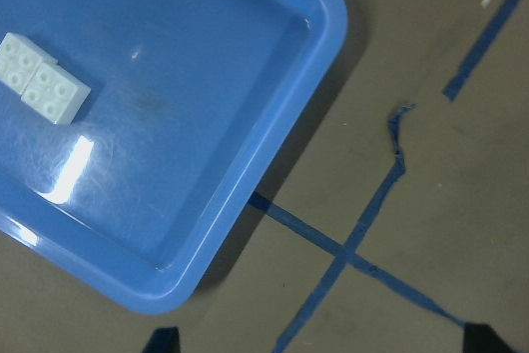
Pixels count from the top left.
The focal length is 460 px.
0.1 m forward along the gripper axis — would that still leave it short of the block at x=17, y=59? yes
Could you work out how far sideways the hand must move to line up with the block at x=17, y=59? left: 0.202 m
